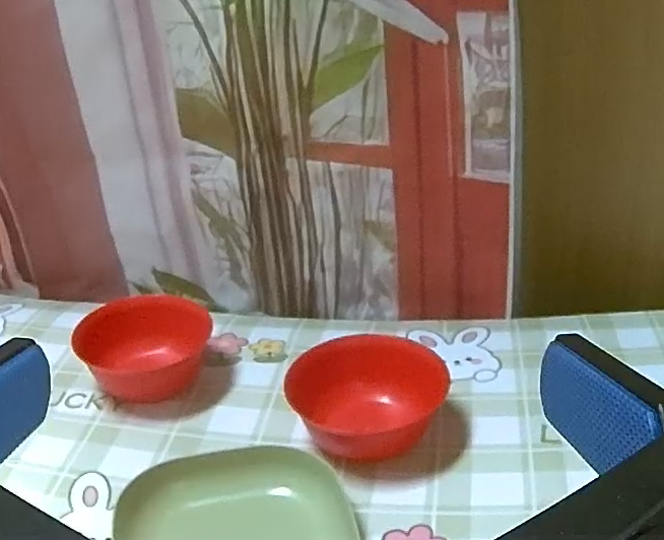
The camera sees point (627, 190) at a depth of 689 mm.
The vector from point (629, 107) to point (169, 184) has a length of 445 mm.
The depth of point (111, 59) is 655 mm.
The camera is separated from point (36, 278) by 816 mm.
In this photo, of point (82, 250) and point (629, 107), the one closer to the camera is point (629, 107).
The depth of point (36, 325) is 734 mm.
